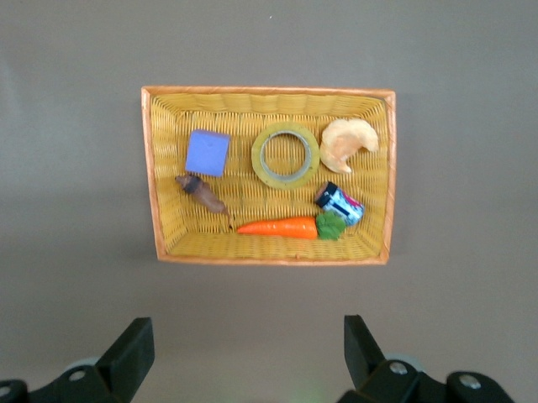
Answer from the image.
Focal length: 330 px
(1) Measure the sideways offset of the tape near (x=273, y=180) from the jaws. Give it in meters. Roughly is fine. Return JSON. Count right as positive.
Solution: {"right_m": 0.02}
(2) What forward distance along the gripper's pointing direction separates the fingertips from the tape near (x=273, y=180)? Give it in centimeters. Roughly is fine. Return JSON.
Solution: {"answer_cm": 38}
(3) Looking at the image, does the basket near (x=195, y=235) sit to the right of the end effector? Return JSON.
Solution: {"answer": false}
